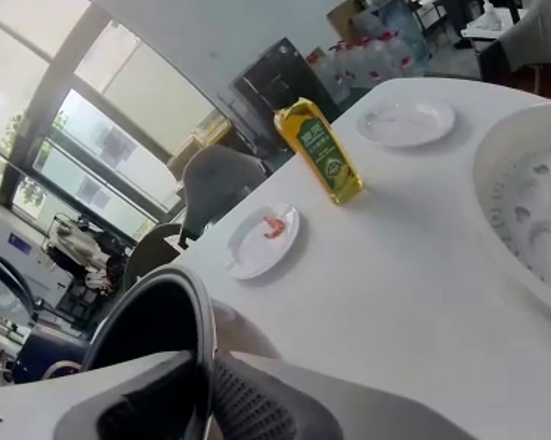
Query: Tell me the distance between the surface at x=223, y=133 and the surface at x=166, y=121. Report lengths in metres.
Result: Close to 1.06 meters.
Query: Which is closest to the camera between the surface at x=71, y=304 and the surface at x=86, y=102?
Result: It looks like the surface at x=86, y=102 is nearer.
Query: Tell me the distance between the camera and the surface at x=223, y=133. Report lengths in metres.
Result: Its depth is about 2.64 meters.
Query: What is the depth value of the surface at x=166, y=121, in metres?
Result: The camera is 2.92 meters from the surface at x=166, y=121.
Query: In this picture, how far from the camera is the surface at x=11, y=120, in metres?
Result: It's 1.84 meters away.
